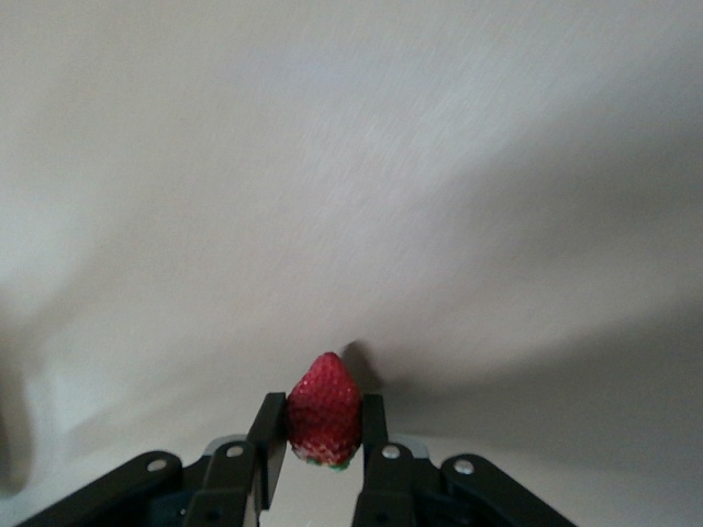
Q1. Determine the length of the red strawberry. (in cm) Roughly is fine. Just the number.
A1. 4

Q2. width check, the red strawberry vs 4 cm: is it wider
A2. No.

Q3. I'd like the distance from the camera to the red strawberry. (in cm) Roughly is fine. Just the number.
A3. 14

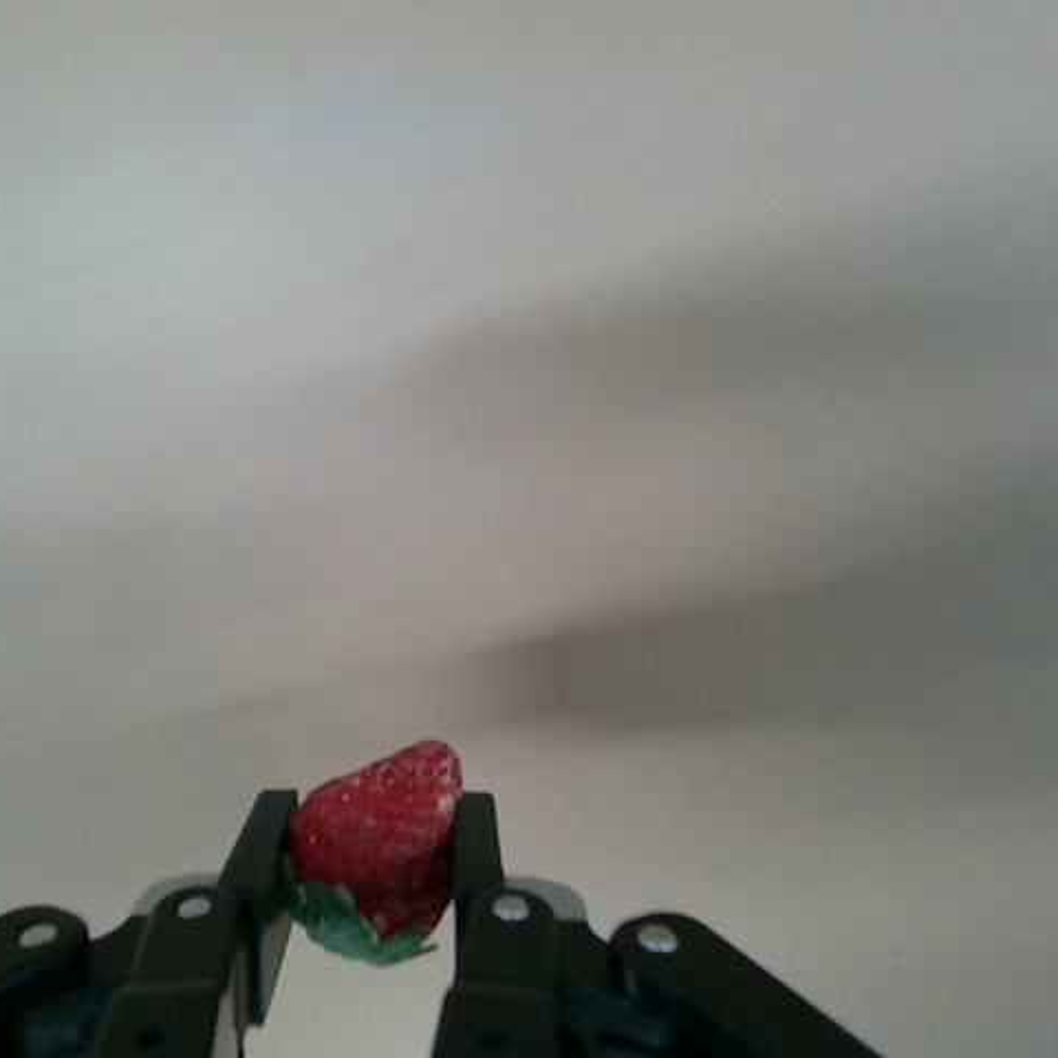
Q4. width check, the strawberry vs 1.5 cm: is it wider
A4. Yes.

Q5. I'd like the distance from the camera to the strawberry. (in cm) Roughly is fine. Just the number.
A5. 13

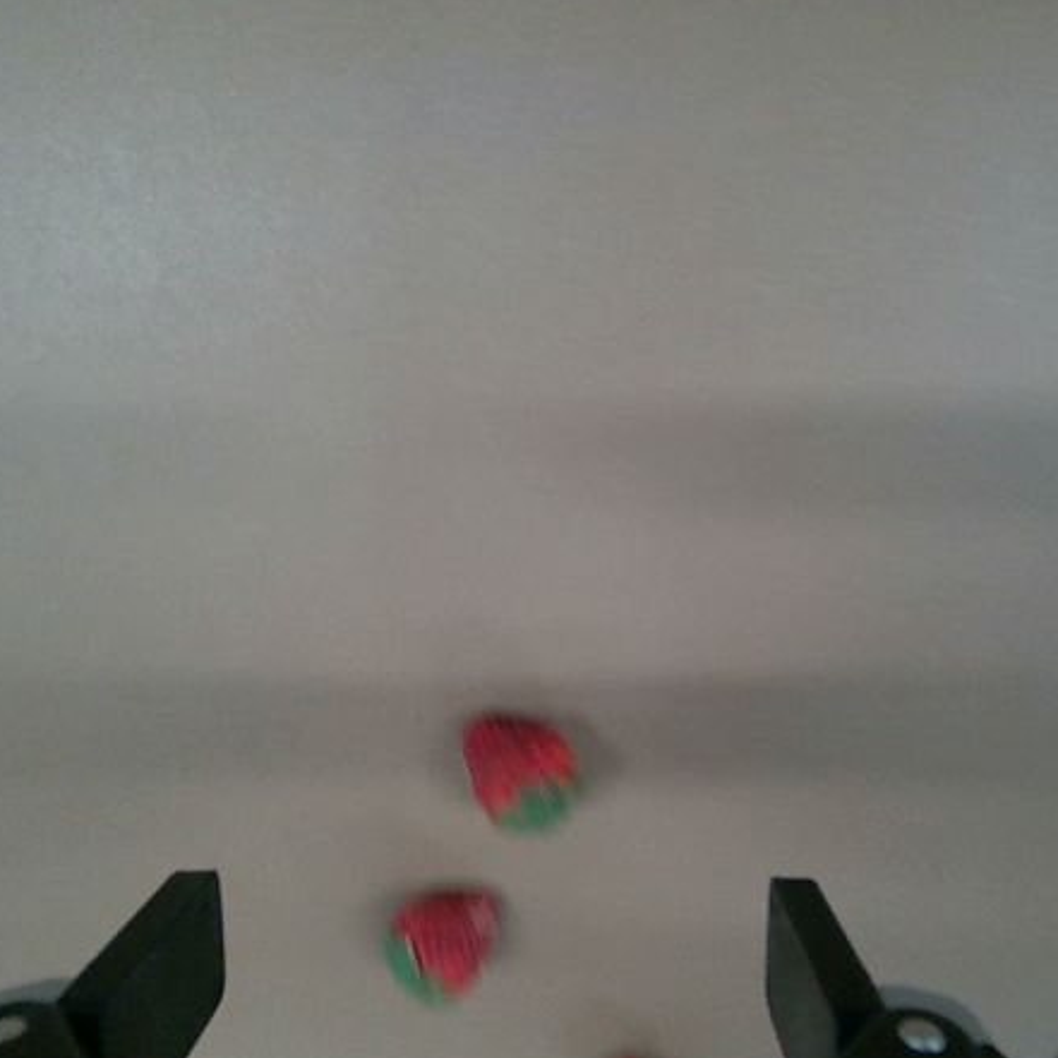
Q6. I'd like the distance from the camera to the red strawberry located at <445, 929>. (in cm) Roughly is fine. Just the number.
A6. 29

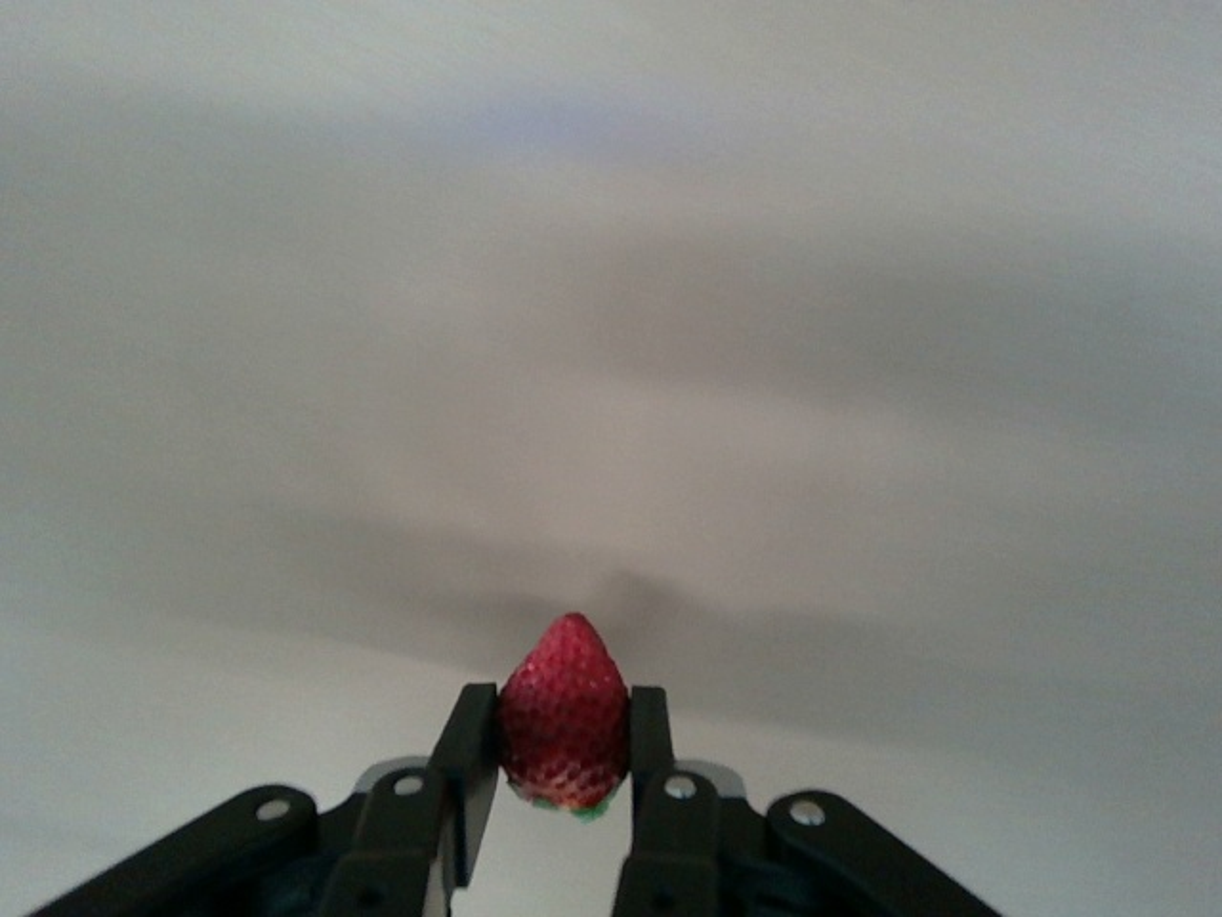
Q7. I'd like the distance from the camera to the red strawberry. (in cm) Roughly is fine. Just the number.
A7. 14

